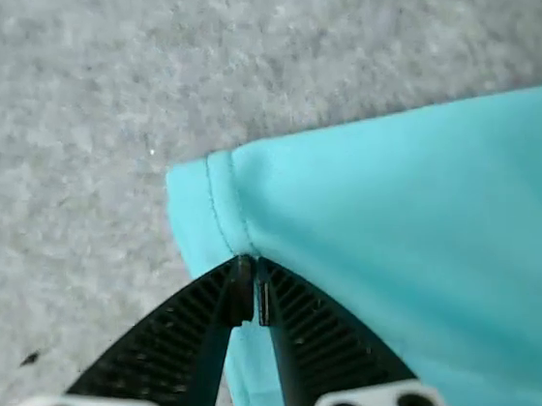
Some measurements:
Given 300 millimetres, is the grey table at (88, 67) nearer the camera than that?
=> yes
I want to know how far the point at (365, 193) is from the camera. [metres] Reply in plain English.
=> From the lens, the point at (365, 193) is about 0.124 metres away.
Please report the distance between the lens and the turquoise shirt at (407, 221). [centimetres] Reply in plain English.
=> Relative to the camera, the turquoise shirt at (407, 221) sits at a depth of 12.2 centimetres.
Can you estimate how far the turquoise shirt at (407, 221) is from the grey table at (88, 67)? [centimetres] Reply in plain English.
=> The actual distance between the grey table at (88, 67) and the turquoise shirt at (407, 221) is close to 10.6 centimetres.
